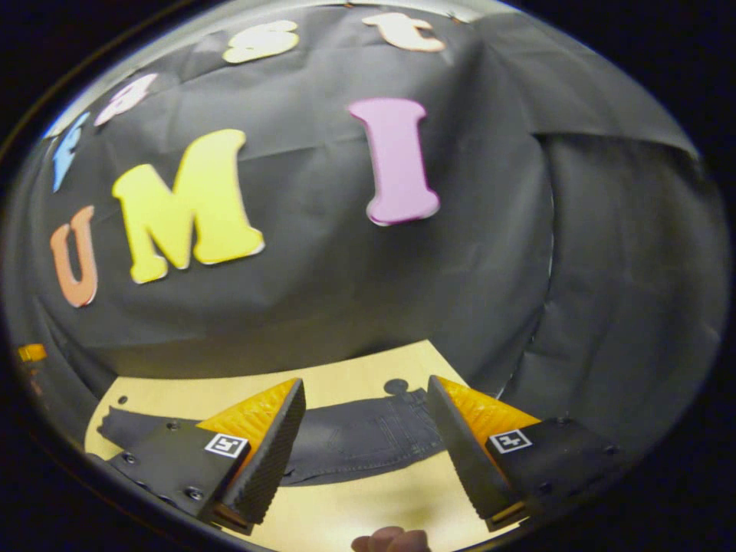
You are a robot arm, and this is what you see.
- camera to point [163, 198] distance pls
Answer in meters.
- 0.33 m, roughly.
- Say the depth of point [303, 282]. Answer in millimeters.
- Estimated at 464 mm.
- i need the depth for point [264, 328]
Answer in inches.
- 19 in from the camera.
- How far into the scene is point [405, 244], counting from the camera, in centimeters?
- Close to 53 cm.
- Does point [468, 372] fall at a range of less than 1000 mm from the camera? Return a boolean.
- True
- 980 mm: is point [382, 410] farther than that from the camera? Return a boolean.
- False
